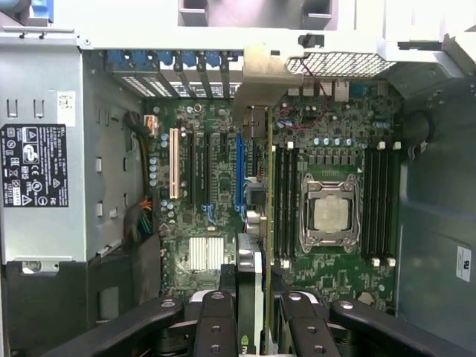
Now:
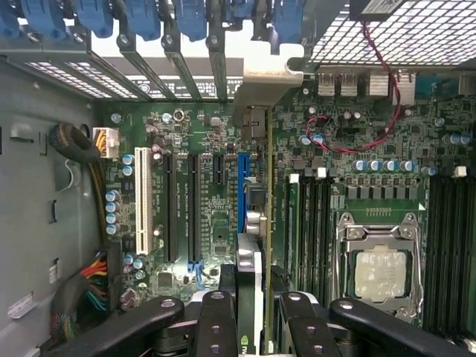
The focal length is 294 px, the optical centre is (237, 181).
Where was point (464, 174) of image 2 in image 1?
[384, 147]
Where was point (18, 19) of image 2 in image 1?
[125, 56]
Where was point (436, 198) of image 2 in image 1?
[369, 164]
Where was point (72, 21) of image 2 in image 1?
[151, 57]
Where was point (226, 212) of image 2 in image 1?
[228, 172]
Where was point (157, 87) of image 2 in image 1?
[186, 89]
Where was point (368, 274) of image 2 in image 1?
[323, 214]
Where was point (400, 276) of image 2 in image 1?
[344, 215]
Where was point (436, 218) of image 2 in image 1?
[369, 177]
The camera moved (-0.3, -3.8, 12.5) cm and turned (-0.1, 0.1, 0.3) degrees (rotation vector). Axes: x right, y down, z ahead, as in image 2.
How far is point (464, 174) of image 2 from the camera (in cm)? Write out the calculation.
In image 1: (384, 147)
Lens distortion: small
With the camera's turn undone = (384, 147) rotated by (0.1, -0.1, -0.3) degrees = (383, 146)
Parallax in x = 383 - 464 = -81 px
Pixels from centre = 383 - 237 = 146 px
Depth = (focal length × move right - pixels from centre × move ahead) / parallax = (294 × (-0.3) - 146 × 12.5) / (-81) = (-88.2 - 1825) / (-81) = -1913.2 / (-81) = 23.6 cm
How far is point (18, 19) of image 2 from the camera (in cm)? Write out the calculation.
In image 1: (125, 56)
Lens distortion: small
With the camera's turn undone = (125, 56) rotated by (0.1, -0.1, -0.3) degrees = (124, 56)
Parallax in x = 124 - 18 = 106 px
Pixels from centre = 124 - 237 = -113 px
Depth = (focal length × move right - pixels from centre × move ahead) / parallax = (294 × (-0.3) - (-113) × 12.5) / 106 = (-88.2 - (-1412.5)) / 106 = 1324.3 / 106 = 12.5 cm
